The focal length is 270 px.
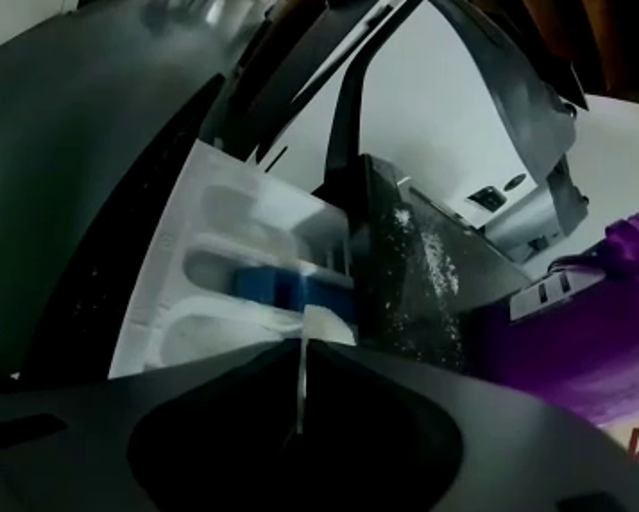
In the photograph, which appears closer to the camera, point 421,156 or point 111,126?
point 421,156

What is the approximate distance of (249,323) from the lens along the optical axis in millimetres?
172

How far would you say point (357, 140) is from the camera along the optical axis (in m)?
0.46

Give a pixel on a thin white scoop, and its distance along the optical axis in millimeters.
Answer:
(321, 330), 133 millimeters

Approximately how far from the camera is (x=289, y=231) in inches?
9.59

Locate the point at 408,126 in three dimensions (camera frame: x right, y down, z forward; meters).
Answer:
(0.151, -0.211, 0.401)

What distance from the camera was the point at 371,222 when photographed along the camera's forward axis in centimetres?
17.8

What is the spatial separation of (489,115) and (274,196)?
0.36 metres

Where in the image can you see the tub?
(602, 321)

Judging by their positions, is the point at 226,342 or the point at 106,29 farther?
the point at 106,29

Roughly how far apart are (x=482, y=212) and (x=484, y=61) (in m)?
0.33

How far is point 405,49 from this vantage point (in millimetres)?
369

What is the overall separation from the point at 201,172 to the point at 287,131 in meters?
0.48

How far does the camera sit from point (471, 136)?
36.6cm

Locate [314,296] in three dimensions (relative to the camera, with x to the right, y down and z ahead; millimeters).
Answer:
(-4, 29, 194)

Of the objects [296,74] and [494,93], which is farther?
[296,74]

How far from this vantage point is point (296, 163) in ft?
1.82

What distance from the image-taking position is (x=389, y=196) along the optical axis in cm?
20.5

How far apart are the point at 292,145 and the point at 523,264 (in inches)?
44.44
